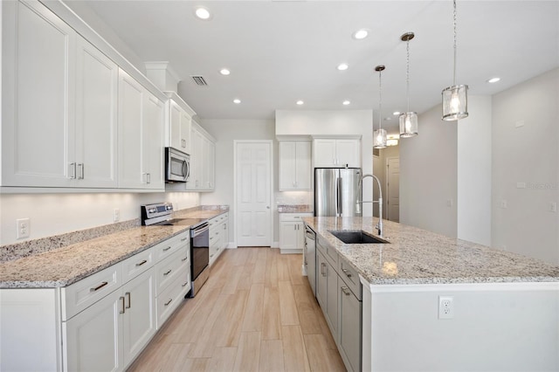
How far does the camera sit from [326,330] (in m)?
2.11

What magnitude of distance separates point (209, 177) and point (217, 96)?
1.62 metres

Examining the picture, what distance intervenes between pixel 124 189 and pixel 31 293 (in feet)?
3.38

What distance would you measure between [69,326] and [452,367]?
6.40 feet

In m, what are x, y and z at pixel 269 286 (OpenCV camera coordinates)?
(-0.14, 1.41, 3.05)

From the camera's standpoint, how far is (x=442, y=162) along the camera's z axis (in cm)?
419

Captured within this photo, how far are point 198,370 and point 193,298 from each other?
115 centimetres

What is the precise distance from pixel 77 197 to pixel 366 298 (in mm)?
2300

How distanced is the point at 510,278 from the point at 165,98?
3.35 m

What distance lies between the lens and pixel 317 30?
2.14 meters

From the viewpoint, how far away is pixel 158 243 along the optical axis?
1.94 m

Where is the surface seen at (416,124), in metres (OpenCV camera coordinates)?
(1.42, -0.64, 2.26)

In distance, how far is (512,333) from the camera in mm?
1118

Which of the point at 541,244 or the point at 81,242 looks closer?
the point at 81,242

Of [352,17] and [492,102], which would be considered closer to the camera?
[352,17]

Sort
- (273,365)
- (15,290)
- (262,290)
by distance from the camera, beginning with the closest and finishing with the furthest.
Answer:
(15,290)
(273,365)
(262,290)

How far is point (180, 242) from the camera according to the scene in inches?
94.3

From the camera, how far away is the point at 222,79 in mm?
3121

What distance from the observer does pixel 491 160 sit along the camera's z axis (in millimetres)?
3811

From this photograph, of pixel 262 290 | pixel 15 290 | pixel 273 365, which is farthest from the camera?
pixel 262 290

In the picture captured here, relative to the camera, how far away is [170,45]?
2381 millimetres

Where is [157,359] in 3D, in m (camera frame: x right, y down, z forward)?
(-0.98, 1.40, 1.76)

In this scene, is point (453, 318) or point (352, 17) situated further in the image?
point (352, 17)
